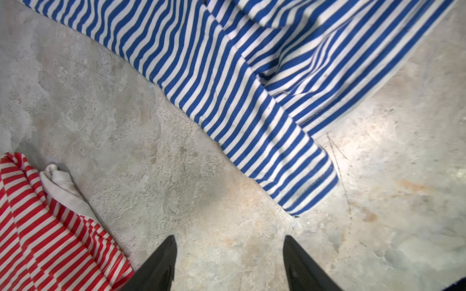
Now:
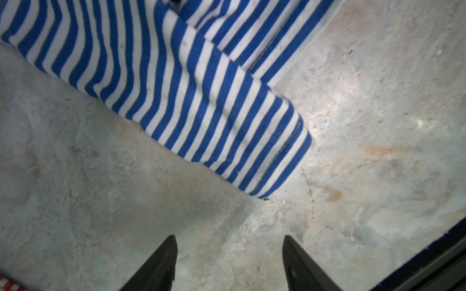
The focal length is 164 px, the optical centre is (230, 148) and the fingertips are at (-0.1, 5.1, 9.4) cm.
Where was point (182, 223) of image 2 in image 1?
[243, 216]
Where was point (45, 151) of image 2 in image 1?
[163, 147]
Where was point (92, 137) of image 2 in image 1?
[197, 142]
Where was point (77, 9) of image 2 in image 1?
[204, 73]
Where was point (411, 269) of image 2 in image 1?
out of view
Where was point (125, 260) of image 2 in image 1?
[193, 238]
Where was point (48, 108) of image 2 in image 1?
[175, 120]
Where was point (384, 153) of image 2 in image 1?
[416, 189]
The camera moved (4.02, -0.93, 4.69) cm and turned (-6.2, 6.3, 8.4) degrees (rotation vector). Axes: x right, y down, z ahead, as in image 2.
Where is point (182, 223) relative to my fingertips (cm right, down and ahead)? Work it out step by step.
Same point in image 1: (243, 216)
Lens distortion: small
Corrected for the turn = (243, 216) rotated by (6.2, -6.3, -8.4) degrees = (233, 195)
Parallax in x = 233 - 182 = 51 px
Pixels from centre = 233 - 230 = 3 px
Depth = (focal length * move right - pixels from centre * move ahead) / parallax = (164 * 4.02 - 3 * 4.69) / 51 = (659.28 - 14.07) / 51 = 645.21 / 51 = 12.7 cm
Right of the camera ≈ -3.7 cm
Down from the camera ≈ 5.3 cm
Offset = (right, down, depth) - fingertips = (-3.7, 5.3, 12.7) - (-0.1, 5.1, 9.4) = (-3.6, 0.2, 3.3) cm
Between the fingers? no
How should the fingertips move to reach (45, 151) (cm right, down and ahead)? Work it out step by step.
Same point in image 1: (163, 147)
Lens distortion: small
Corrected for the turn = (163, 147) rotated by (6.2, -6.3, -8.4) degrees = (140, 140)
Parallax in x = 140 - 45 = 95 px
Pixels from centre = 140 - 230 = -90 px
Depth = (focal length * move right - pixels from centre * move ahead) / parallax = (164 * 4.02 - (-90) * 4.69) / 95 = (659.28 - (-422.1)) / 95 = 1081.38 / 95 = 11.4 cm
Right of the camera = (x - centre x) * depth / focal length = (45 - 230) * 11.4 / 164 = -12.9 cm
Down from the camera = (y - centre y) * depth / focal length = (151 - 148) * 11.4 / 164 = 0.2 cm
Offset = (right, down, depth) - fingertips = (-12.9, 0.2, 11.4) - (-0.1, 5.1, 9.4) = (-12.8, -4.9, 2.0) cm
Between the fingers? no
